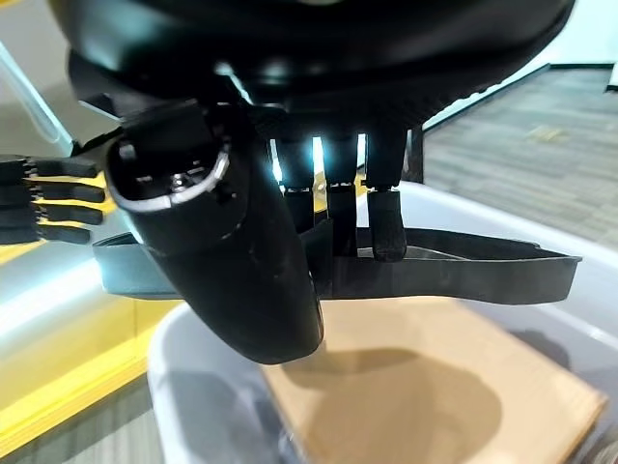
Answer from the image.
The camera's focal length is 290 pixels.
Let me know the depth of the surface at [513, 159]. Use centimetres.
111.5 centimetres.

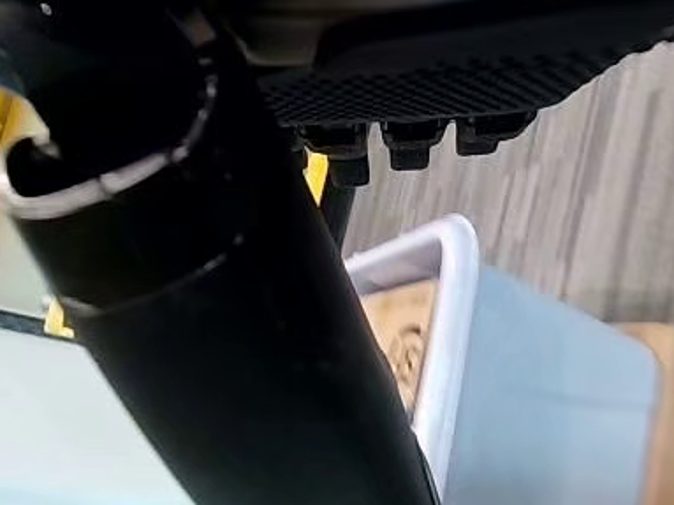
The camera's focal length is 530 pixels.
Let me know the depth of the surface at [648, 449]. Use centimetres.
51.0 centimetres.

